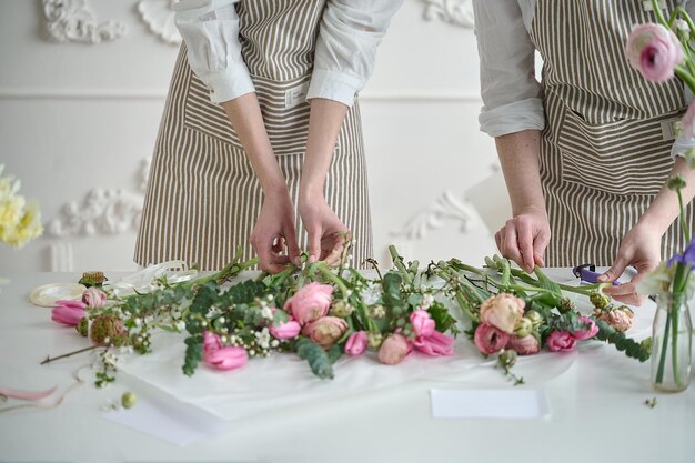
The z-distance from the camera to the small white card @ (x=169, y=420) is six feet.
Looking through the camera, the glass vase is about seven feet away.
